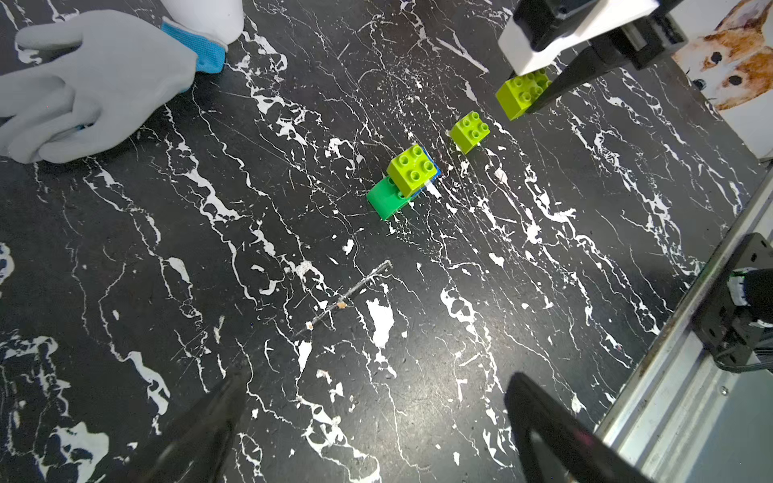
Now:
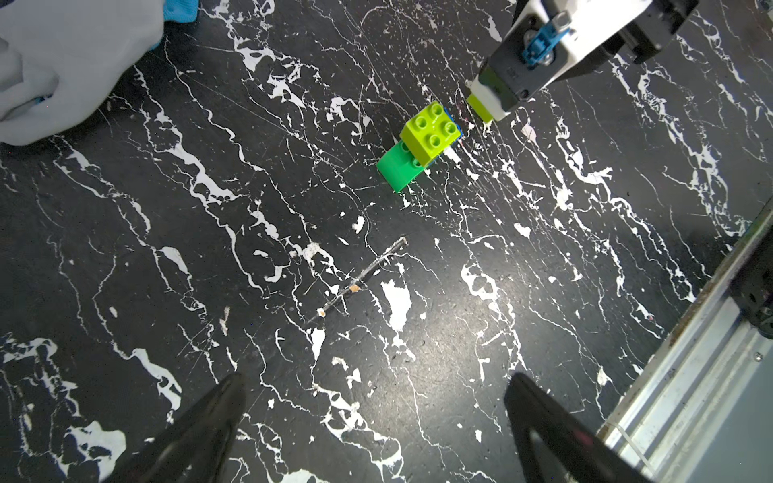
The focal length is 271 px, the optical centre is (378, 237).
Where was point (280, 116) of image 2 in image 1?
[284, 151]
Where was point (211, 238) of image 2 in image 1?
[214, 252]
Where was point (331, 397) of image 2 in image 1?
[313, 410]
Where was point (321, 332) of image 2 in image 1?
[308, 345]
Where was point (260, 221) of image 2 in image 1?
[259, 239]
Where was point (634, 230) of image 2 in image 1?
[599, 264]
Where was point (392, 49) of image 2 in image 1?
[384, 102]
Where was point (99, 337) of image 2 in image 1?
[99, 339]
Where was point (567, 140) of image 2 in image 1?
[534, 183]
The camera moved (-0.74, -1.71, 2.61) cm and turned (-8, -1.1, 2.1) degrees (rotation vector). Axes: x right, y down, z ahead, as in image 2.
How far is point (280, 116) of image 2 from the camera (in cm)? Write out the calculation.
In image 1: (284, 151)
Lens distortion: small
With the camera's turn undone = (284, 151) rotated by (8, 1.1, -2.1) degrees = (281, 112)
Disparity in y = 112 - 116 = -4 px, too small to triangulate
Depth by eye ≈ 23.9 cm
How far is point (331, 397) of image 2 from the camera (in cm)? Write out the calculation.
In image 1: (313, 410)
Lens distortion: small, but non-square pixels can throw off triangulation
Depth by eye ≈ 22.2 cm
